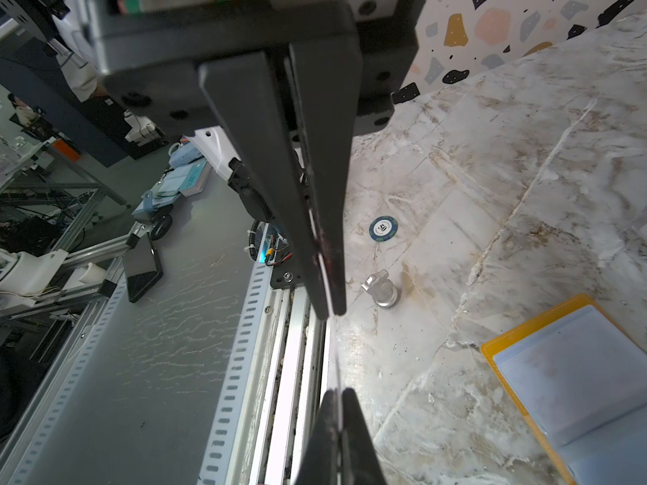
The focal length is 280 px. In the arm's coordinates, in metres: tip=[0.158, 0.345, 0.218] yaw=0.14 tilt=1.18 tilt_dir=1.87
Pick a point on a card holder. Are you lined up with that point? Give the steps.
Card holder: at (619, 399)
Spot straight below the gripper: (423, 453)
Error right in the picture ~ 0.148 m
Error up in the picture ~ 0.024 m
Picture right, in the arm's axes = (cos(yaw), sin(yaw)) = (cos(0.14), sin(0.14)) = (0.990, 0.140)
Picture up, in the arm's axes = (-sin(yaw), cos(yaw)) = (-0.140, 0.990)
Move = error right * picture right + error up * picture up = 0.148 * (0.990, 0.140) + 0.024 * (-0.140, 0.990) = (0.143, 0.044) m
Goal = tip + move = (0.158, 0.345) + (0.143, 0.044) = (0.301, 0.389) m
Distance to move = sqrt(0.143**2 + 0.044**2) = 0.150 m
Lined up (within 0.02 m)? 0.150 >= 0.02, so no
